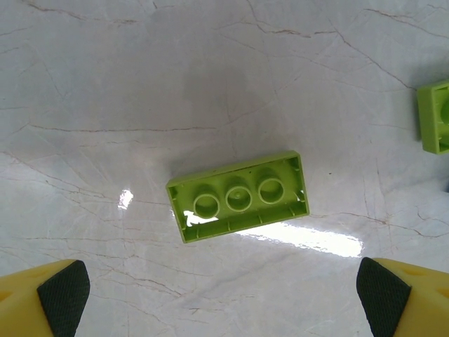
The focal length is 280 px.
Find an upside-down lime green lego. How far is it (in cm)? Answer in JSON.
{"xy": [238, 197], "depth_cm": 13.7}
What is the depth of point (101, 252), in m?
0.15
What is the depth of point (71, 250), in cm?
15.2
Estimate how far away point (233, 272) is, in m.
0.16
